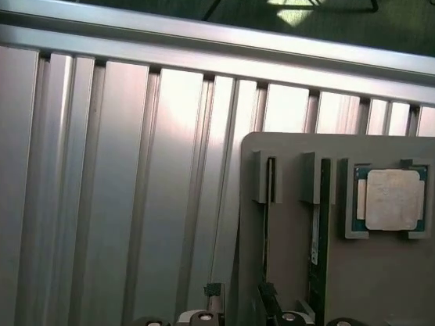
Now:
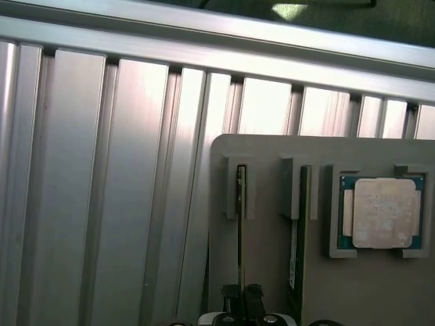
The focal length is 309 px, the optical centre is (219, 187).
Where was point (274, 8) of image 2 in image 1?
[278, 13]
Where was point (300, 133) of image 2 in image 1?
[316, 131]
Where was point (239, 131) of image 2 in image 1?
[265, 130]
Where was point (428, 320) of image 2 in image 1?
[432, 295]
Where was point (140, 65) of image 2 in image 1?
[179, 73]
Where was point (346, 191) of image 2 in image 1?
[359, 180]
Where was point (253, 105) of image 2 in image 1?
[276, 108]
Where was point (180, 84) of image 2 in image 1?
[212, 90]
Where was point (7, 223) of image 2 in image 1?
[63, 212]
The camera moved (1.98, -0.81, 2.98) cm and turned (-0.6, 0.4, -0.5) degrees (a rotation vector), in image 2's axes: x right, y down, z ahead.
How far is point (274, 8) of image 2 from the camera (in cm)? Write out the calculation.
In image 1: (278, 13)
Lens distortion: small
With the camera's turn undone = (278, 13) rotated by (0.6, -0.4, 0.5) degrees = (278, 9)
Disparity in x = 278 − 274 = 4 px, too small to triangulate
Depth ≈ 101.5 cm
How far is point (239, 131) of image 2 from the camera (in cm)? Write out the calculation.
In image 1: (265, 130)
Lens distortion: small
With the camera's turn undone = (265, 130) rotated by (0.6, -0.4, 0.5) degrees = (263, 127)
Disparity in x = 263 − 239 = 24 px
Pixels from centre = 263 − 219 = 44 px
Depth = (focal length × move right − pixels from centre × move ahead) ÷ disparity = (309 × 1.98 − 44 × 2.98) ÷ 24 = (611.82 − 131.12) ÷ 24 = 480.7 ÷ 24 = 20.0 cm
